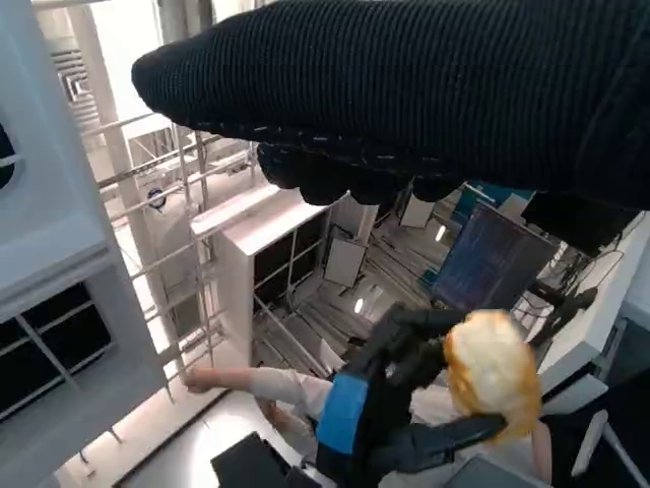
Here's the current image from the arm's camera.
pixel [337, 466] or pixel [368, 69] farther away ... Pixel [337, 466].
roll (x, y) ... [493, 371]
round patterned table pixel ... Not found.
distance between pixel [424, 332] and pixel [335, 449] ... 10.5 cm.
